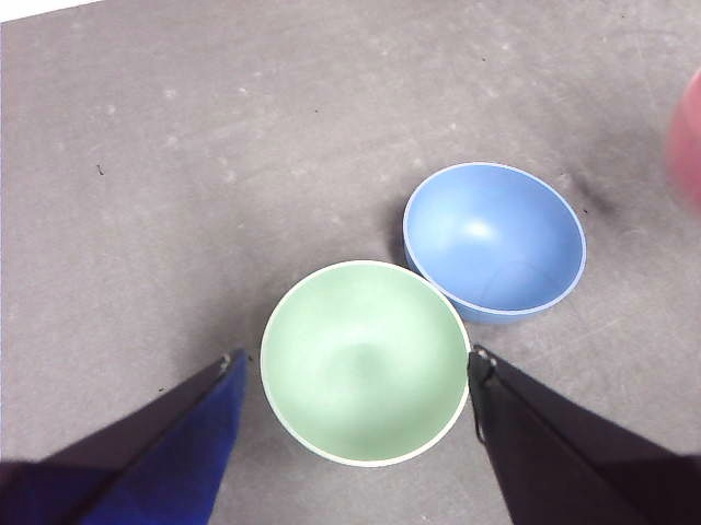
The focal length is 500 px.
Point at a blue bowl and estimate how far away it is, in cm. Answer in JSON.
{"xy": [493, 235], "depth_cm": 47.9}
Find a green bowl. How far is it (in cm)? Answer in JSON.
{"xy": [366, 345], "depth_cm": 42.7}
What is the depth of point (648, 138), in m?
0.575
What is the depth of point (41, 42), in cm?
61.7
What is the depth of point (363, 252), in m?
0.484
